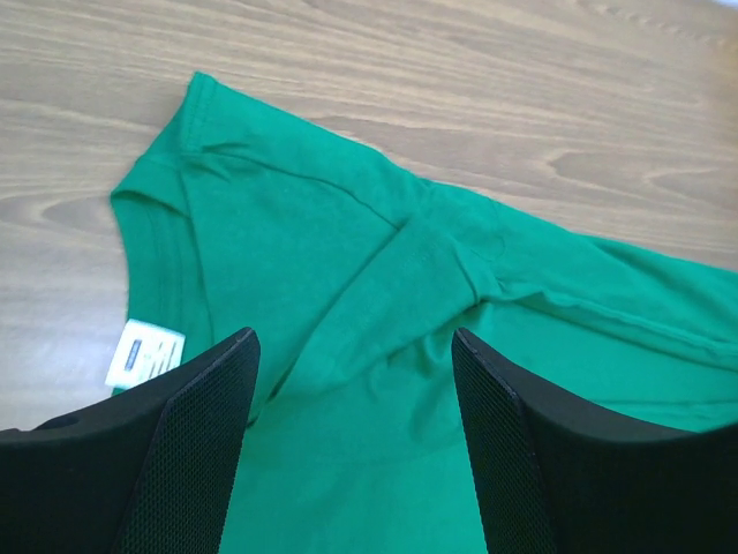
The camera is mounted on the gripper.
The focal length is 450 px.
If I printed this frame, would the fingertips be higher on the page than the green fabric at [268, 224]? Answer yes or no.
no
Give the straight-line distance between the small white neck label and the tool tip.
13.2 centimetres
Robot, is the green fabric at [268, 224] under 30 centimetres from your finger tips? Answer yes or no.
yes
